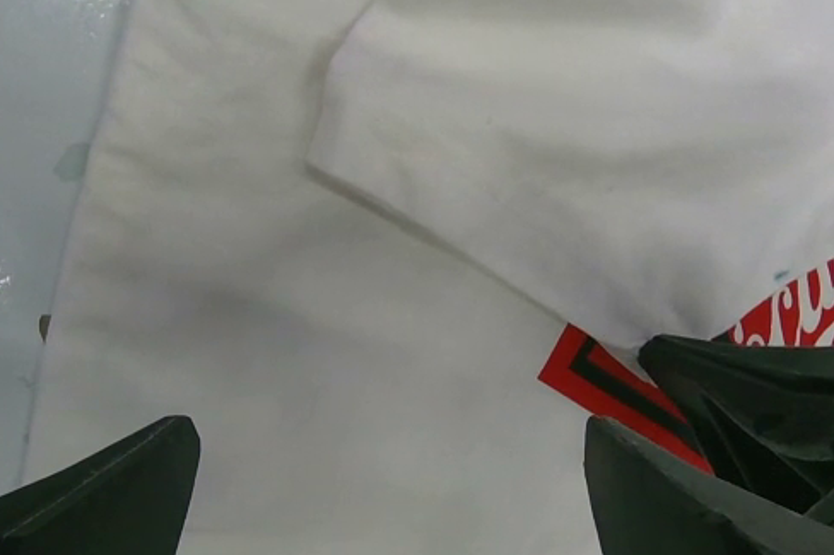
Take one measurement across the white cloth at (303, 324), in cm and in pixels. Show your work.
True span ≈ 14.2 cm
Opposite edges: (42, 372), (508, 288)
Span in the image = √((508 − 42)² + (372 − 288)²) = 474 px
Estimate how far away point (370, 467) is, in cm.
22.4
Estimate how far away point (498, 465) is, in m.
0.246
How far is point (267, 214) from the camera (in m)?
0.188
